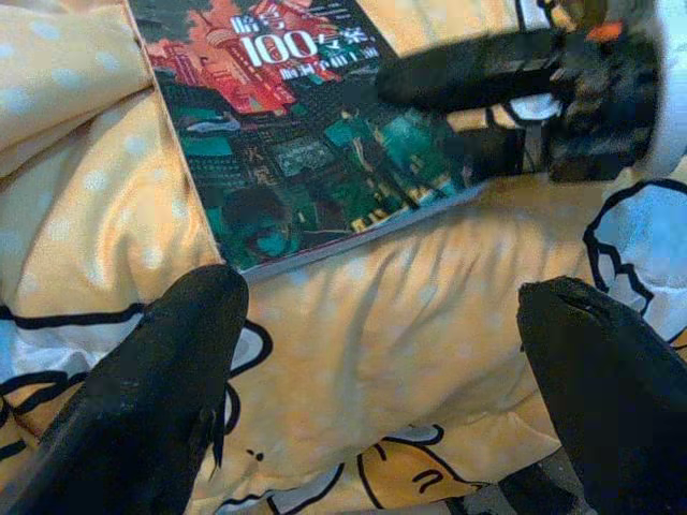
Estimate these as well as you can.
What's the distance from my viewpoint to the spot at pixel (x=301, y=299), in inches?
8.5 in

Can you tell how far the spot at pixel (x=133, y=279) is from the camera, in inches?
7.8 in

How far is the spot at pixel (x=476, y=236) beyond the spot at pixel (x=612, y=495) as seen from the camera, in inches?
6.2 in

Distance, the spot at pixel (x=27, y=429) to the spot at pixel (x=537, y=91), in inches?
10.7 in

